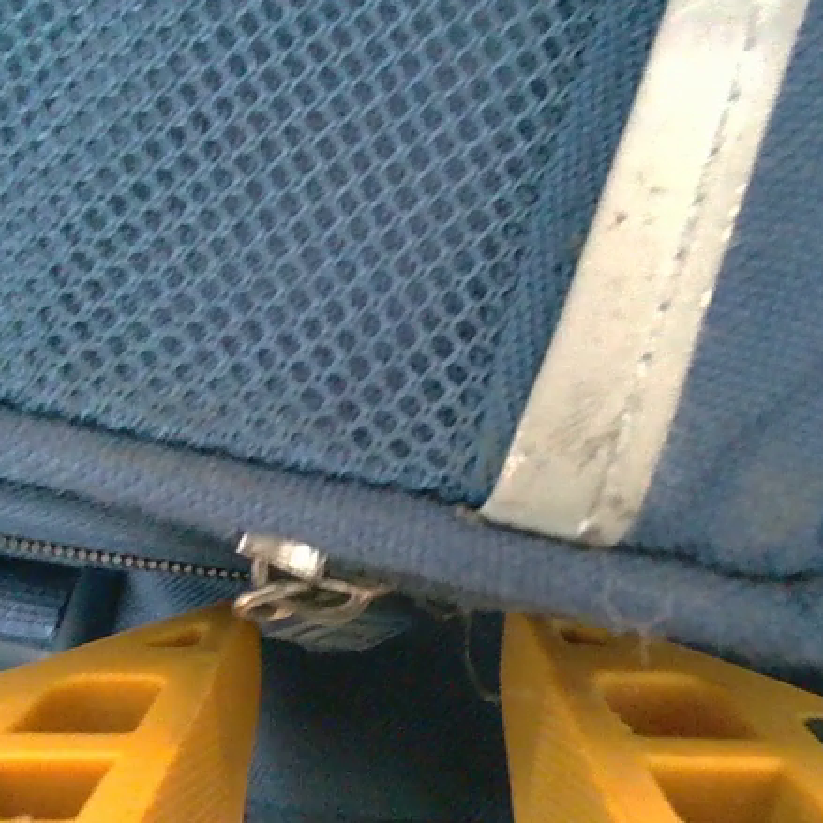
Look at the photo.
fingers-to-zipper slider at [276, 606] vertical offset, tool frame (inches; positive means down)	-0.6
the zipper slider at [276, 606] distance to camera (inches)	3.0
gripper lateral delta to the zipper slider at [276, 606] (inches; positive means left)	0.4
